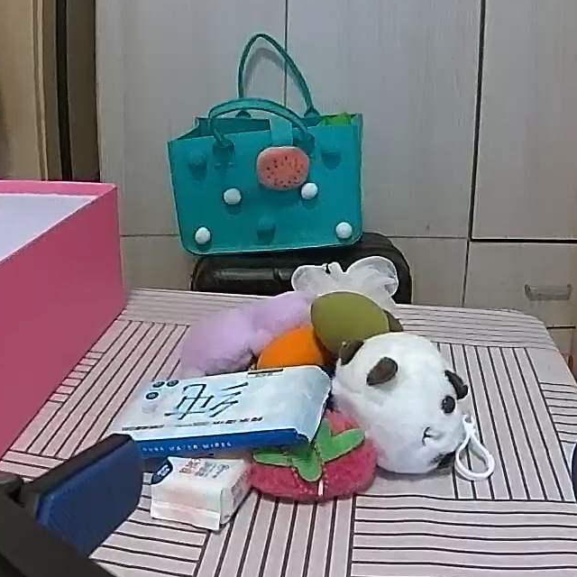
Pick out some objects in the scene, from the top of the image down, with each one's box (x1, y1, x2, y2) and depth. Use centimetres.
teal handbag: [167, 33, 363, 256]; 104.2 cm
black suitcase: [191, 232, 412, 304]; 106.2 cm
purple plush toy: [179, 291, 312, 376]; 43.8 cm
green plush toy: [311, 291, 401, 356]; 40.6 cm
orange plush toy: [253, 325, 329, 371]; 41.9 cm
panda plush toy: [332, 333, 495, 481]; 34.7 cm
red strawberry plush: [249, 410, 377, 501]; 34.2 cm
small white box: [149, 456, 249, 530]; 31.8 cm

